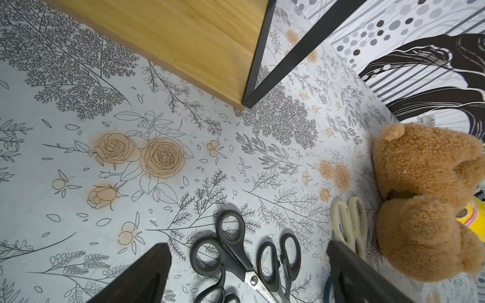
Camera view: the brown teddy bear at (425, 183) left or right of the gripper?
Right

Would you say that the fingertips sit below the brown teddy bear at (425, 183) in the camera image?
Yes

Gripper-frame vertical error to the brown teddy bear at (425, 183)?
Down: 7.2 centimeters

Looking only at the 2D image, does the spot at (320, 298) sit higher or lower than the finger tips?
Lower

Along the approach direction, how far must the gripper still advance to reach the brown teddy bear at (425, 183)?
15.4 centimeters

